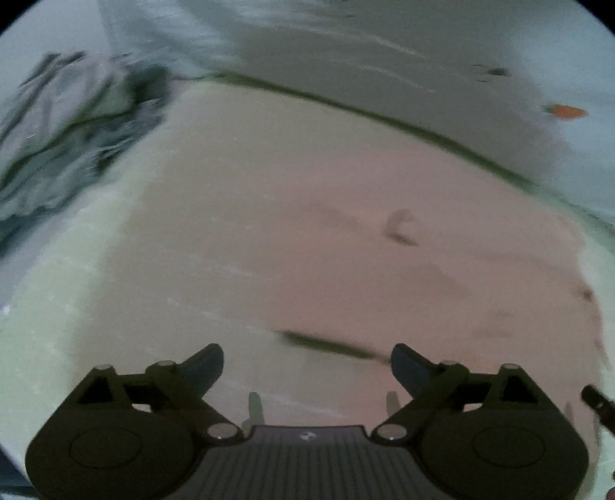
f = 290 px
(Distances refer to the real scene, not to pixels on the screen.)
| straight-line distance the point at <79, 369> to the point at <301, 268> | 227 millimeters |
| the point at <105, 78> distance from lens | 244 millimeters |
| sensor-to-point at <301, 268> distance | 253 millimeters |
